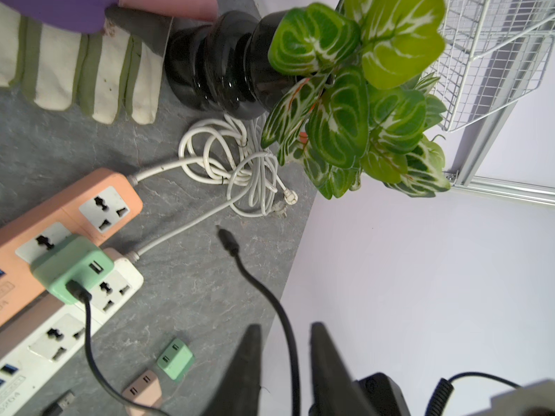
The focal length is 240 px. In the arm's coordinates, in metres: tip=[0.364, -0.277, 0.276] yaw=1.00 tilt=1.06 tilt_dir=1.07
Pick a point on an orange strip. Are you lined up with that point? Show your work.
Orange strip: pixel (13, 235)
Where the gripper would land if it went straight down: (44, 210)
Error right in the image ≈ -0.022 m
Error up in the image ≈ -0.010 m
Image right, in the arm's axes = (cos(yaw), sin(yaw)) = (cos(1.00), sin(1.00)) = (0.540, 0.841)
Image up, in the arm's axes = (-sin(yaw), cos(yaw)) = (-0.841, 0.540)
Move = error right * image right + error up * image up = -0.022 * (0.540, 0.841) + (-0.010) * (-0.841, 0.540) = (-0.003, -0.024) m
New position = tip + move = (0.364, -0.277) + (-0.003, -0.024) = (0.361, -0.301) m
Length of the move = sqrt((-0.003)^2 + (-0.024)^2) = 0.024 m
Lined up (within 0.02 m)? 0.024 >= 0.02, so no
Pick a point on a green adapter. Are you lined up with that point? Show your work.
Green adapter: pixel (64, 272)
Where the gripper would land if it went straight down: (44, 210)
Error right in the image ≈ -0.014 m (measured parallel to the ground, though from here the point appears right of the landing spot)
Error up in the image ≈ -0.030 m
Image right, in the arm's axes = (cos(yaw), sin(yaw)) = (cos(1.00), sin(1.00)) = (0.540, 0.841)
Image up, in the arm's axes = (-sin(yaw), cos(yaw)) = (-0.841, 0.540)
Move = error right * image right + error up * image up = -0.014 * (0.540, 0.841) + (-0.030) * (-0.841, 0.540) = (0.018, -0.028) m
New position = tip + move = (0.364, -0.277) + (0.018, -0.028) = (0.382, -0.305) m
Length of the move = sqrt(0.018^2 + (-0.028)^2) = 0.033 m
Lined up (within 0.02 m)? 0.033 >= 0.02, so no
